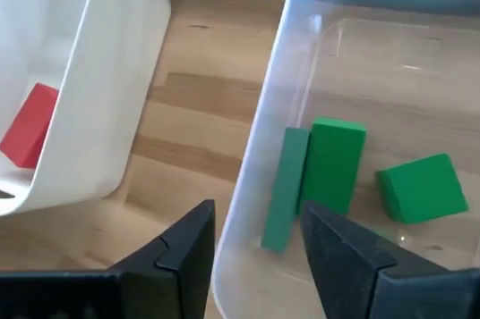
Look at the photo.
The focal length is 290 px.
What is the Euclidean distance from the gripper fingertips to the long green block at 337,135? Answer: 3.3 in.
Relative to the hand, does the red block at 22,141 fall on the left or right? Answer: Left.
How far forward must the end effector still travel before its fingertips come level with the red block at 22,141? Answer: 4.7 in.
